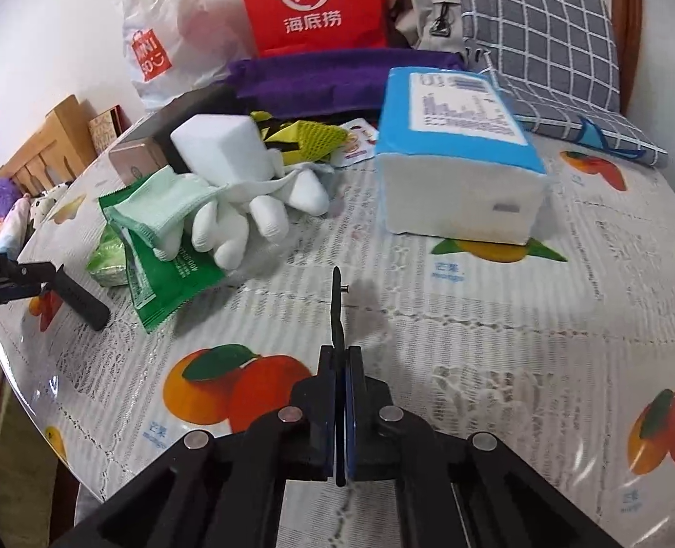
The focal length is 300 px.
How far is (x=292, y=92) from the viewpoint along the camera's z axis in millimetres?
259

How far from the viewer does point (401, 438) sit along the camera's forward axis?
0.07 meters

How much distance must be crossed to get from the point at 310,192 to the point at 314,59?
357 mm

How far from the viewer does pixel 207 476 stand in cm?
5.5

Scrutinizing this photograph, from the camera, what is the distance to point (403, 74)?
0.651 feet

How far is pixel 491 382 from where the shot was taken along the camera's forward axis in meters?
0.12

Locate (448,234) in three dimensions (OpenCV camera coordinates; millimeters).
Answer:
(63, -23, 162)

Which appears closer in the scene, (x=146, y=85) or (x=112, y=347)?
(x=112, y=347)

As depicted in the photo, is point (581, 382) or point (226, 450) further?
point (581, 382)

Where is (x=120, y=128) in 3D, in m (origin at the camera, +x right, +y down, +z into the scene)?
(-0.668, -0.450, 0.663)

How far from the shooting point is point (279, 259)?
0.17 m

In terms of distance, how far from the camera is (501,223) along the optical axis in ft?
0.48

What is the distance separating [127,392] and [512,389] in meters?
0.20

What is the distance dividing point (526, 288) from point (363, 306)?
0.09 m

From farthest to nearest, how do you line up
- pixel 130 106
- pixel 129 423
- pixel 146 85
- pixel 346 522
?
pixel 130 106 > pixel 146 85 > pixel 129 423 > pixel 346 522

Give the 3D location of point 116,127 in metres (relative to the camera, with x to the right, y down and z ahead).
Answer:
(-0.674, -0.447, 0.649)

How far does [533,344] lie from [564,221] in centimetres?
10.5

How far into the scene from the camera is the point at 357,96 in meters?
0.24

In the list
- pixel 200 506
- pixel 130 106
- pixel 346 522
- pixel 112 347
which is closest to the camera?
pixel 200 506

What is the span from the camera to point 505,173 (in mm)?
121

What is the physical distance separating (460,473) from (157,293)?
6.25 inches

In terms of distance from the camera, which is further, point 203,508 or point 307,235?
point 307,235

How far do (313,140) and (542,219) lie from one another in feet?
0.57
